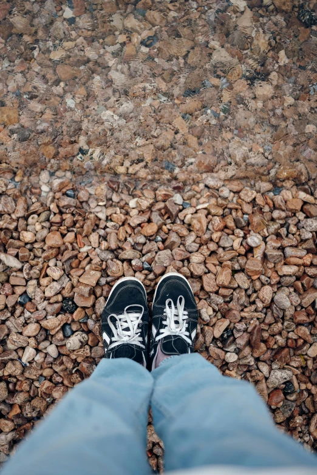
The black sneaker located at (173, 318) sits 0.85 m from the camera.
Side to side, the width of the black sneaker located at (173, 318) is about 0.10 m.
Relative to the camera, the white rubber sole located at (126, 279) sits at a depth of 0.86 m.
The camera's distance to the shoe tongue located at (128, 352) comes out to 0.82 m.
